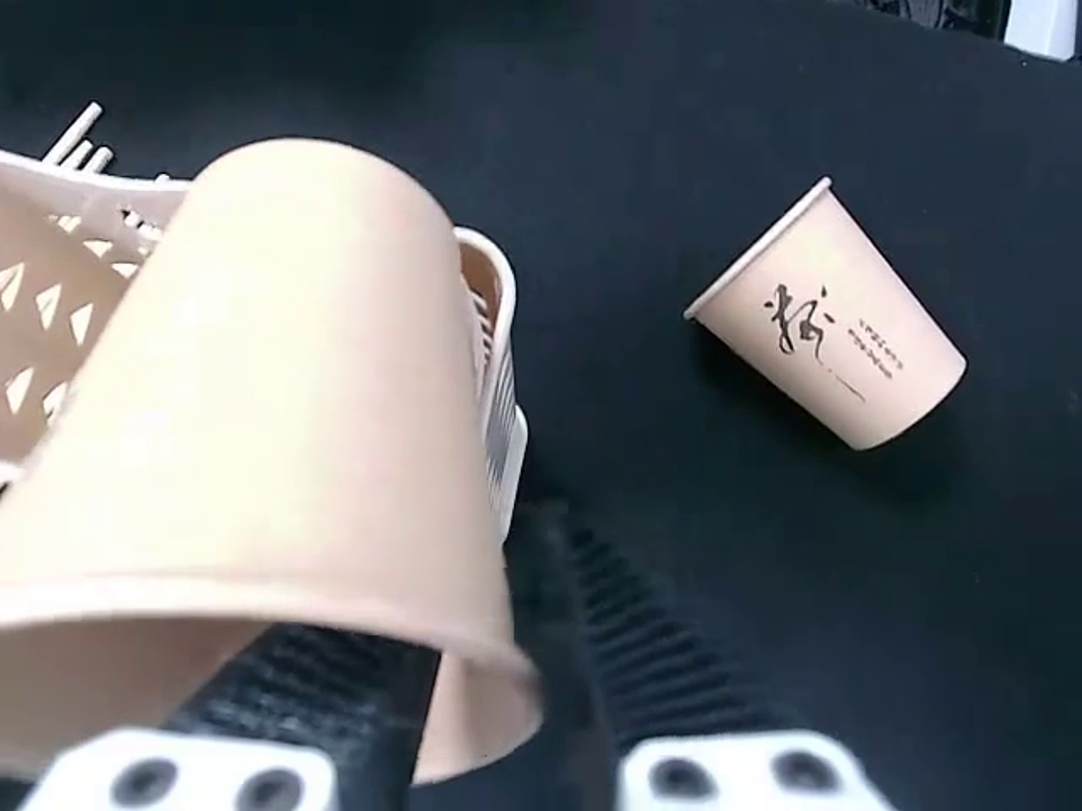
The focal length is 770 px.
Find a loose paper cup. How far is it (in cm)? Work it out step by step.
Pixel: (837, 338)
Opposite edges: (754, 245), (918, 418)
Size in the image = √((918 - 754)² + (418 - 245)²) = 238 px
True size ≈ 8.3 cm
Distance = focal length · true size / size in the image = 770 · 8.3 / 238 = 26.9 cm
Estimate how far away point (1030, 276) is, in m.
0.321
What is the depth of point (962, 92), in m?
0.340
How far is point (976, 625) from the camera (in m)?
0.298
